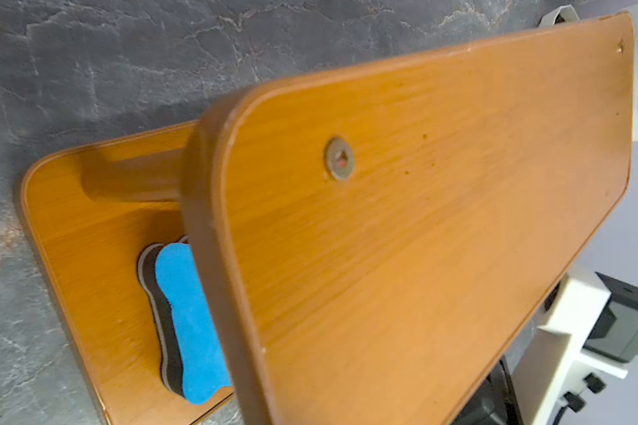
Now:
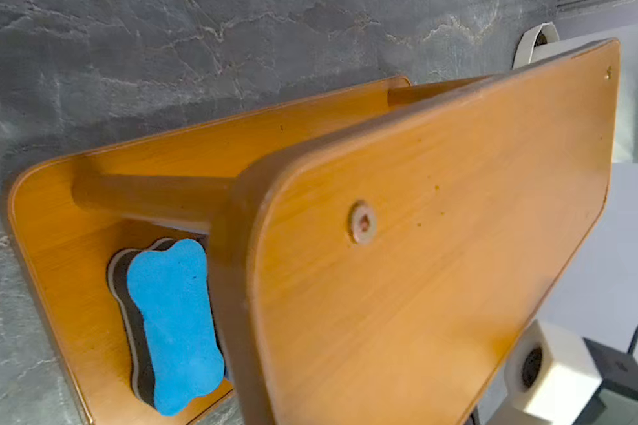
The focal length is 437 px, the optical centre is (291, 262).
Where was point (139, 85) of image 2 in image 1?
[166, 73]
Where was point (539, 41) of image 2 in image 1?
[558, 24]
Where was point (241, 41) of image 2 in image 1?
[259, 30]
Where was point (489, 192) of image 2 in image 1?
[502, 134]
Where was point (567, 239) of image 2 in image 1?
[592, 197]
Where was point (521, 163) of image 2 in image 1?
[535, 110]
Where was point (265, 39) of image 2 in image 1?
[282, 28]
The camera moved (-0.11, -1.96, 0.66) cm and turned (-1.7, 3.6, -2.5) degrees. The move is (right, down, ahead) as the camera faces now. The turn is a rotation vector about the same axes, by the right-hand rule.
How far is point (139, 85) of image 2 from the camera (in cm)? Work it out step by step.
Same point in image 1: (166, 73)
Lens distortion: small, but non-square pixels can throw off triangulation
Estimated depth: about 19.6 cm
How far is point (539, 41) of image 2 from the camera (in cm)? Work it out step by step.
Same point in image 1: (558, 24)
Lens distortion: small, but non-square pixels can throw off triangulation
Estimated depth: about 53.6 cm
